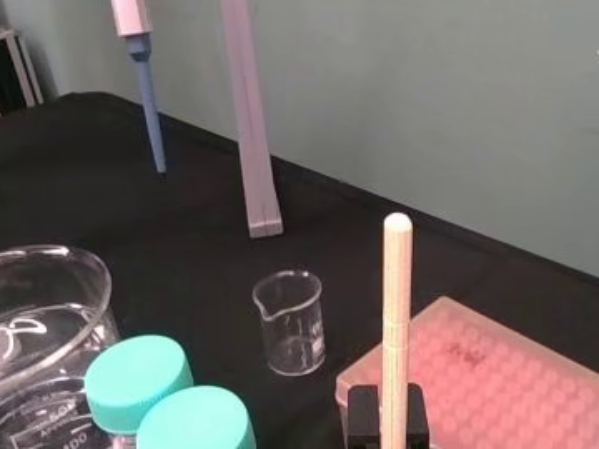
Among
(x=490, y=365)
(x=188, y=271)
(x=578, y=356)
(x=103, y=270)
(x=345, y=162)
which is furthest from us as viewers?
(x=345, y=162)

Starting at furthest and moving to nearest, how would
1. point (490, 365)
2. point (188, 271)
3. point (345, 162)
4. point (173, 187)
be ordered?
point (345, 162)
point (173, 187)
point (188, 271)
point (490, 365)

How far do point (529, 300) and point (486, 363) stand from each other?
133 millimetres

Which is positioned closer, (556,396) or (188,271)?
(556,396)

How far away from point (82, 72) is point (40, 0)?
0.649 feet

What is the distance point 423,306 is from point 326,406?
0.10 meters

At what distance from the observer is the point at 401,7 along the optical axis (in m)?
0.79

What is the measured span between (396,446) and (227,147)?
0.56 m

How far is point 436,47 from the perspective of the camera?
776 millimetres

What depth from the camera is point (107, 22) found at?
1.36m

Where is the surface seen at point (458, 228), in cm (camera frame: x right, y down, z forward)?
(12.4, 0.3, 50.5)

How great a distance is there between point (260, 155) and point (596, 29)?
14.88 inches

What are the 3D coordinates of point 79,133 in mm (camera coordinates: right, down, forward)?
(-247, -103, 747)

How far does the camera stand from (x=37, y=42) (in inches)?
65.22

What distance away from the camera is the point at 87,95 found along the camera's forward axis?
84.8 cm

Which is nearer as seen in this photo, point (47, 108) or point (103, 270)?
point (103, 270)

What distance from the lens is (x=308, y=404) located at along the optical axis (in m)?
0.38

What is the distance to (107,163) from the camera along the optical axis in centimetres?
67.1

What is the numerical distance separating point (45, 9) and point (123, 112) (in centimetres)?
92.6

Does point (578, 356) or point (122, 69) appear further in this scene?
point (122, 69)

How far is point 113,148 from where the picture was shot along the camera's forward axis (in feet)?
2.30

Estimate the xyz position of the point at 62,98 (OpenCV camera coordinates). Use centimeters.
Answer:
(-30.3, -16.2, 85.0)

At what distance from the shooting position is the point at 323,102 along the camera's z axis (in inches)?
38.11
